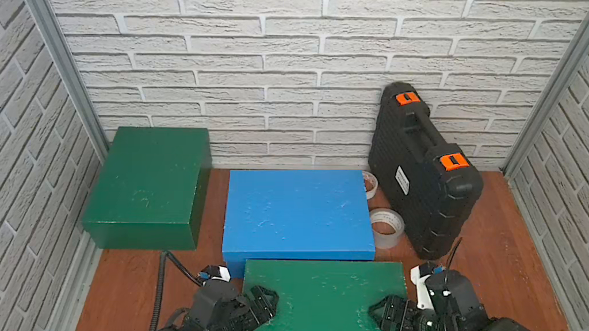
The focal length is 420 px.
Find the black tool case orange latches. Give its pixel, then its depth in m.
(404, 140), 0.984 m
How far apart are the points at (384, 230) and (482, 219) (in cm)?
27.3
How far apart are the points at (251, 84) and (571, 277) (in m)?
0.917
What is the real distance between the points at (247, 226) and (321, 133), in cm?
39.0
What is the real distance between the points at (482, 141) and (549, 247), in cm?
34.3
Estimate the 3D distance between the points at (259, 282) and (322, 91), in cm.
53.1
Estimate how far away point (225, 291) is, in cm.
67.4
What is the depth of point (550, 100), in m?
1.051
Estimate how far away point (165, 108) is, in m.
1.123
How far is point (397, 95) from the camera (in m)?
1.004
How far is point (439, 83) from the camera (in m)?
1.064
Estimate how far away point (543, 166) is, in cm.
111.4
